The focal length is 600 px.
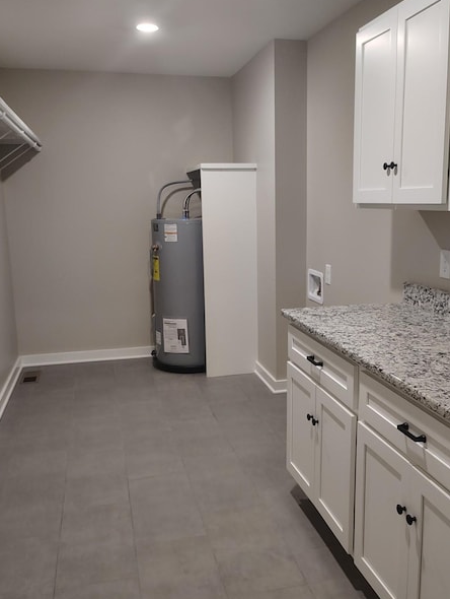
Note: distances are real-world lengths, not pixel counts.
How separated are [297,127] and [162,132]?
1.49 meters

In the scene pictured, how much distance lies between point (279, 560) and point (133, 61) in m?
3.76

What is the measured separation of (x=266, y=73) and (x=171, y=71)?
42.6 inches

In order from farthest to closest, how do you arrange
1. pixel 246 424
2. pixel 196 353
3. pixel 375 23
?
pixel 196 353, pixel 246 424, pixel 375 23

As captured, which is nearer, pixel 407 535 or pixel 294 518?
pixel 407 535

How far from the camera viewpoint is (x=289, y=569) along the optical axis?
7.64 feet

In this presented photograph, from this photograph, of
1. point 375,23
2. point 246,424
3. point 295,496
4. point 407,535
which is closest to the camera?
point 407,535

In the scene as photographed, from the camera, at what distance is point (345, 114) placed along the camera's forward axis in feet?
11.6

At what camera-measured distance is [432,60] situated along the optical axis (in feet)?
6.75

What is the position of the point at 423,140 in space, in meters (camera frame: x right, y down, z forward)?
(0.71, -0.57, 2.13)

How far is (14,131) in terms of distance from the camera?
3701 millimetres

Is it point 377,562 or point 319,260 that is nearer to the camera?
point 377,562

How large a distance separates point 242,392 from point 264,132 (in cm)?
190

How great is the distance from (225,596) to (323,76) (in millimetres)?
3048

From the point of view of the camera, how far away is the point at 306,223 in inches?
168

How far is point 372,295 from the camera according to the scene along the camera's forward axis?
10.8 feet

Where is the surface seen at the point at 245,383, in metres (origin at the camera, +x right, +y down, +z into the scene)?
(0.16, 0.64, 4.63)

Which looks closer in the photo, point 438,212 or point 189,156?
point 438,212

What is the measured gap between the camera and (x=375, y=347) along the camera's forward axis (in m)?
2.06

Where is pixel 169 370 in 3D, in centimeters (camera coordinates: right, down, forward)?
(-45, 58, 499)

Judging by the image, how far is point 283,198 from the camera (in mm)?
4207

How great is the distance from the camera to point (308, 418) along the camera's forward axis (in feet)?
8.28

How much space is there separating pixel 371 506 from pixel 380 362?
50cm
